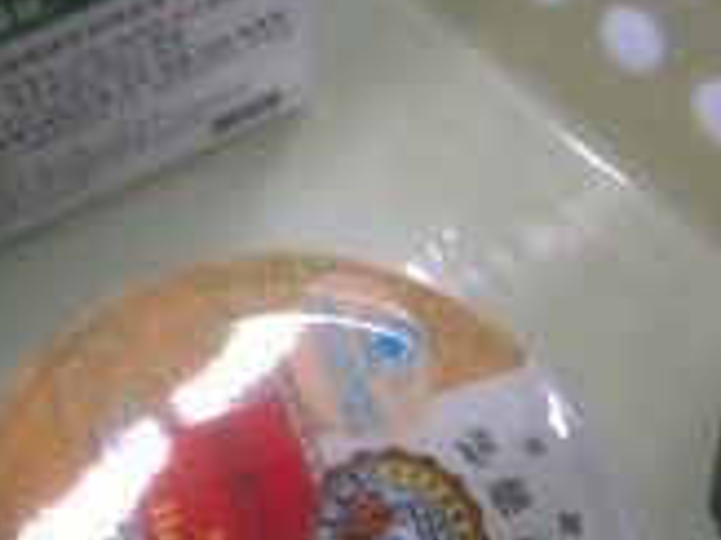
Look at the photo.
**Question:** what depth is the point at (148, 205) at
Use cm.
**Answer:** 13.4

**Question:** How far off is the point at (502, 298) from whoever took this picture (cm)?
**Answer:** 13.5

**Question:** Distance of the point at (130, 139) from the lens (cm)?
**Answer:** 12.3

